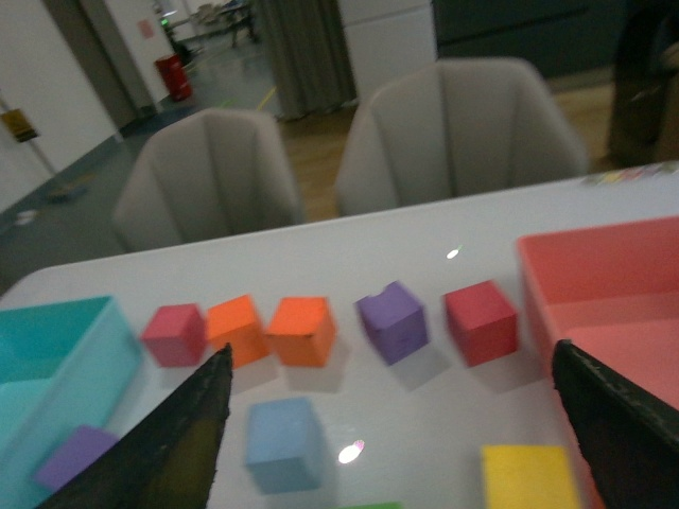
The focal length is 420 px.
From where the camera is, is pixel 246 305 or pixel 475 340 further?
pixel 246 305

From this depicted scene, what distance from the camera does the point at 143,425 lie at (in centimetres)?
7.4

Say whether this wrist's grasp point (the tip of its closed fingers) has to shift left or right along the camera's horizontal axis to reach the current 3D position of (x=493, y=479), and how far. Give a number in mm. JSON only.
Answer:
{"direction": "right", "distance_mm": 102}

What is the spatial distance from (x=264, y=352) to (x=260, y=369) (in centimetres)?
2.2

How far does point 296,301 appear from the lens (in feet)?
1.67

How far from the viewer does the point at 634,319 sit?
0.44 metres

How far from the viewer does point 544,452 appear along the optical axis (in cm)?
30.5

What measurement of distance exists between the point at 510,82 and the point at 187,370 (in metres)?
0.79

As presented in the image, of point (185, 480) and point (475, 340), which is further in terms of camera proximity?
point (475, 340)

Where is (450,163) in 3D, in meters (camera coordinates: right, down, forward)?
(0.244, -0.213, 0.937)

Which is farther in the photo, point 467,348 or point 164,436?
point 467,348

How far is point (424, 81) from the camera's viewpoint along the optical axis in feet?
2.89

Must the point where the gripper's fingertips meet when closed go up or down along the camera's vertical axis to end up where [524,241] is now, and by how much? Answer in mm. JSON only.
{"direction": "up", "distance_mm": 42}

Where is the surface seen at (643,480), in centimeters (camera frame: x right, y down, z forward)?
(5.3, 3.9, 7.3)

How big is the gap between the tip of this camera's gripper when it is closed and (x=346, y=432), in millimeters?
367

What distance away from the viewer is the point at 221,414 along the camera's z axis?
9.2 centimetres

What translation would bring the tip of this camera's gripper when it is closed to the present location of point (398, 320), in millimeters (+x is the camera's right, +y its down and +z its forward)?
(55, 43, 355)

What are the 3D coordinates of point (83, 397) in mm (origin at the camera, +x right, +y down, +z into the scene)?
(-298, 160, 486)

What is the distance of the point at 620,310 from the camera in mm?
456

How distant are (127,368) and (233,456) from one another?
222mm

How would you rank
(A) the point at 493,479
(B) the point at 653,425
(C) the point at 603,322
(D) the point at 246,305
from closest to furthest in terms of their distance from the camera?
(B) the point at 653,425 < (A) the point at 493,479 < (C) the point at 603,322 < (D) the point at 246,305

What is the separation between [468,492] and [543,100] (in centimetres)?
73.7

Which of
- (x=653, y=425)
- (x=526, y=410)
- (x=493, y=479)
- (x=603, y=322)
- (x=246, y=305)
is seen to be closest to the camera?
(x=653, y=425)

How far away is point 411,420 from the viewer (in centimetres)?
42.7

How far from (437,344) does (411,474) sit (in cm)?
15.2

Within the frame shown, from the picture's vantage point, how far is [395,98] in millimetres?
886

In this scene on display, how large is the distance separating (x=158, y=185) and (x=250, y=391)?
2.291ft
